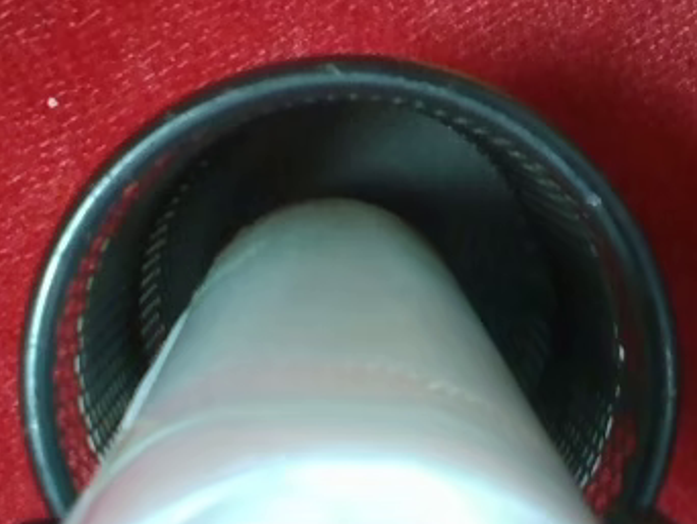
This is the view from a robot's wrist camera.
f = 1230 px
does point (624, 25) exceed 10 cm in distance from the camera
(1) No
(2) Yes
2

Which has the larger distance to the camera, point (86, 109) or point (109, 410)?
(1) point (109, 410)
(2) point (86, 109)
2

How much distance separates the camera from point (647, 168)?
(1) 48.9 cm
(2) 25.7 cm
2

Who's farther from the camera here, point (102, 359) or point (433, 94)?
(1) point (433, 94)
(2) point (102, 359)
2

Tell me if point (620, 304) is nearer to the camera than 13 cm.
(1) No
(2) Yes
1

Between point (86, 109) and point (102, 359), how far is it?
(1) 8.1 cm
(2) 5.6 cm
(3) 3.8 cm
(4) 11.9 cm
1

